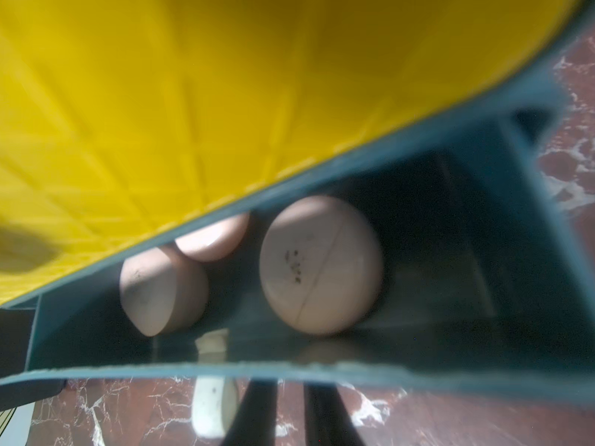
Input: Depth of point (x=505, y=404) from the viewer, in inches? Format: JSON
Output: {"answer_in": 5.3}
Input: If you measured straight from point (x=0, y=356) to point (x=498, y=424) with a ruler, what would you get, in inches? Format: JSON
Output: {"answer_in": 20.0}
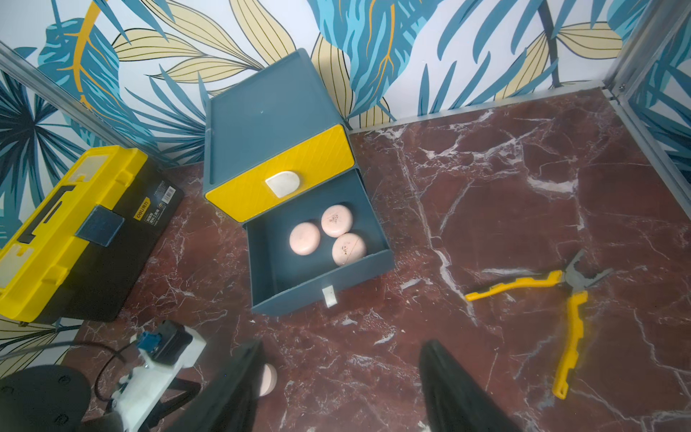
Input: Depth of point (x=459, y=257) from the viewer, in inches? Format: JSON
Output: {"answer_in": 15.2}
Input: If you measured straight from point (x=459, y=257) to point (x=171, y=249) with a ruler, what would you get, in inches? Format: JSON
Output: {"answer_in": 25.1}
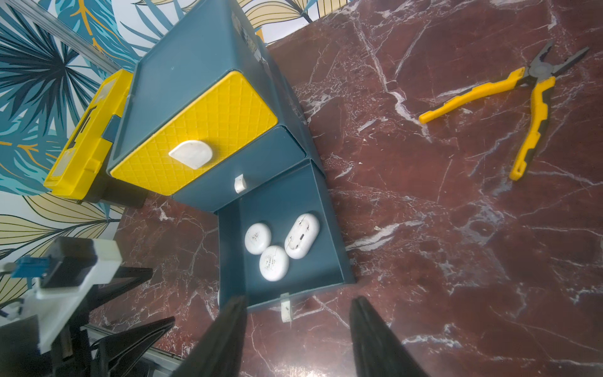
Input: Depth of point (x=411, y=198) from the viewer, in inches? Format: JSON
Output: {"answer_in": 11.3}
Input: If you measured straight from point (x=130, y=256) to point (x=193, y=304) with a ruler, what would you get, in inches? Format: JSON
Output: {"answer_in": 11.7}
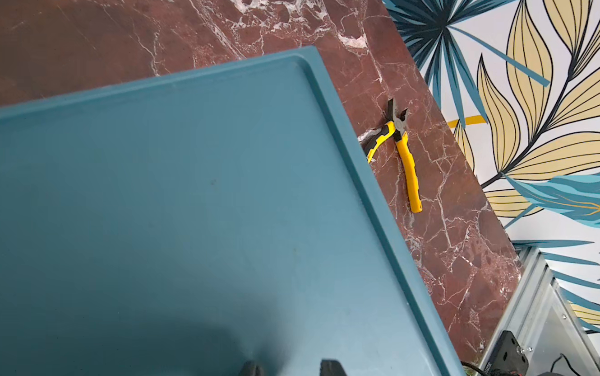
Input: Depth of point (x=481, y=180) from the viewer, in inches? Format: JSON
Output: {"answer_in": 26.6}
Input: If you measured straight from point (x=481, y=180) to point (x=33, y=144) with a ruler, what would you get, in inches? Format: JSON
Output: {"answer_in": 29.7}
